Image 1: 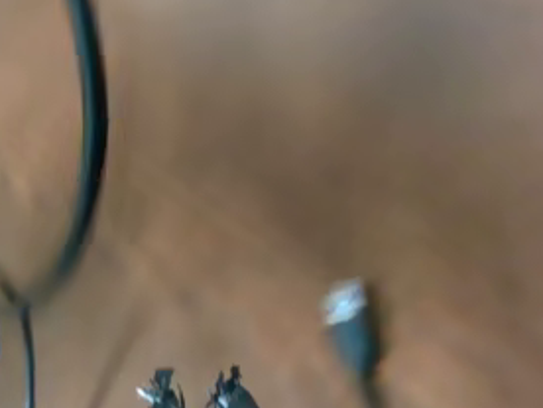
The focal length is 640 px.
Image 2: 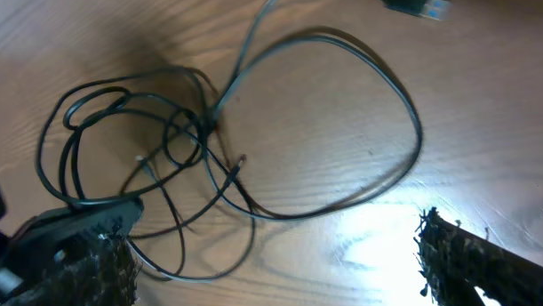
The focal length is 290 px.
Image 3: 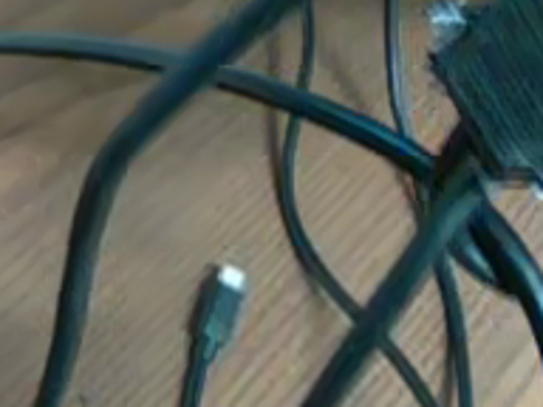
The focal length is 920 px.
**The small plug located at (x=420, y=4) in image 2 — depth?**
20.4cm

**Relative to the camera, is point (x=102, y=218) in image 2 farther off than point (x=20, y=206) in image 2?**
nope

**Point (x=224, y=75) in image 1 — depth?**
38.5cm

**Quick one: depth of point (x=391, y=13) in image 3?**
37.8cm

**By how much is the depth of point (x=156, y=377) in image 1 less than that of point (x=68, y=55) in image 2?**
11.6cm

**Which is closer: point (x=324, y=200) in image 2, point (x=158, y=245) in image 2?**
point (x=324, y=200) in image 2

